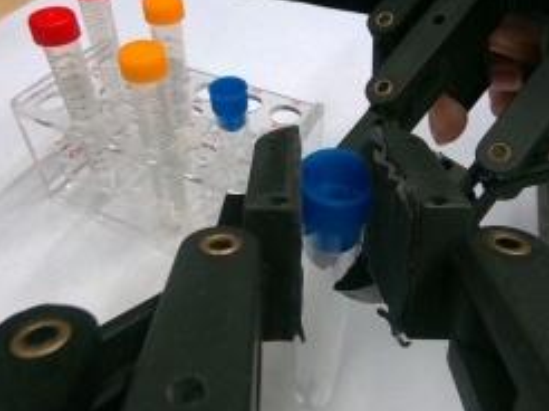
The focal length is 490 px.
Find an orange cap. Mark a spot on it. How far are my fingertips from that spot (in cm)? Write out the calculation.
Where the fingertips would meet: at (331, 185), depth ~ 11.4 cm
Orange cap: at (143, 61), depth ~ 21.0 cm
Ahead = object depth - fingertip depth = 21.0 - 11.4 = 9.6 cm
Right of the fingertips ~ -7.3 cm
Down from the fingertips ~ -4.7 cm
Straight-line distance = sqrt(ahead**2 + right**2 + down**2) = sqrt(9.6**2 + (-7.3)**2 + (-4.7)**2) = 12.9 cm
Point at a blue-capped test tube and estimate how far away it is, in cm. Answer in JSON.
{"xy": [338, 186], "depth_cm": 9.7}
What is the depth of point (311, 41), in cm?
45.7
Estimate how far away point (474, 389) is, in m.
0.07
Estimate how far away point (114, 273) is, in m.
0.27
